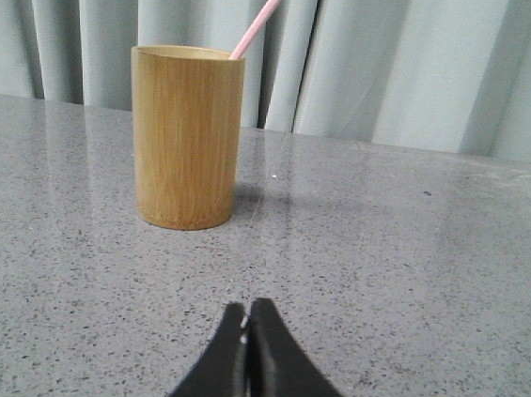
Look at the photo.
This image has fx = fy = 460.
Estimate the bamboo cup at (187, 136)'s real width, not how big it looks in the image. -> 76 mm.
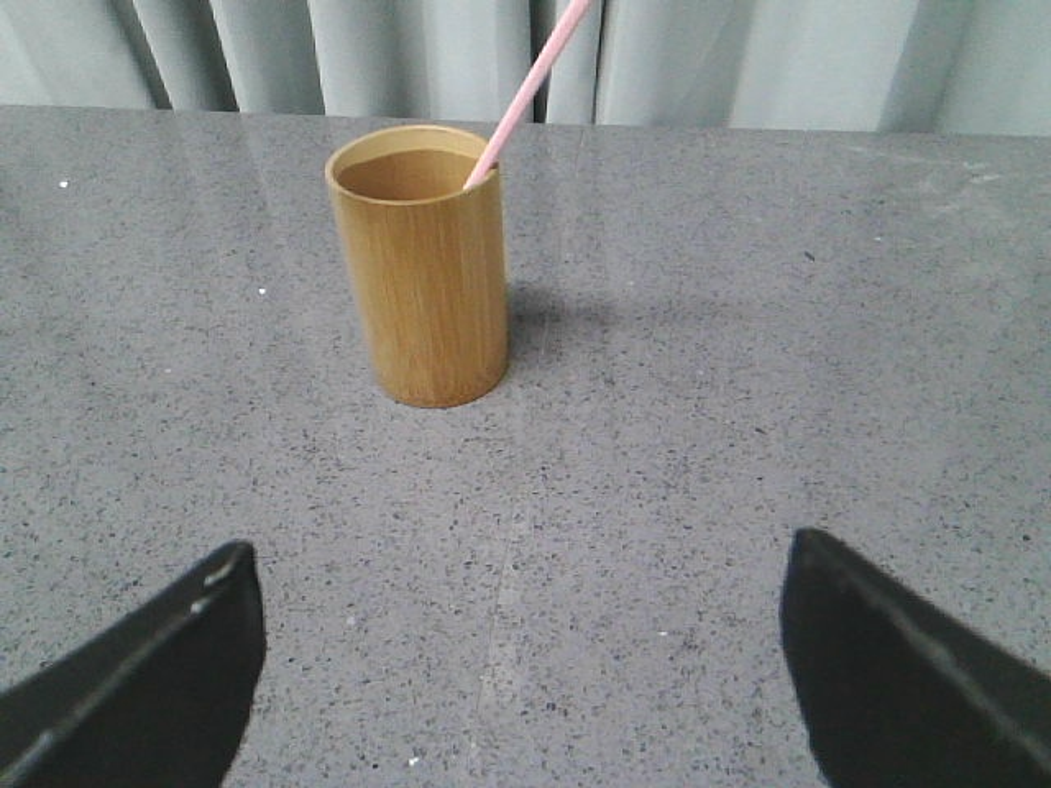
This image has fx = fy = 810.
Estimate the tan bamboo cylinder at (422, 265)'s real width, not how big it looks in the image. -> 75 mm.
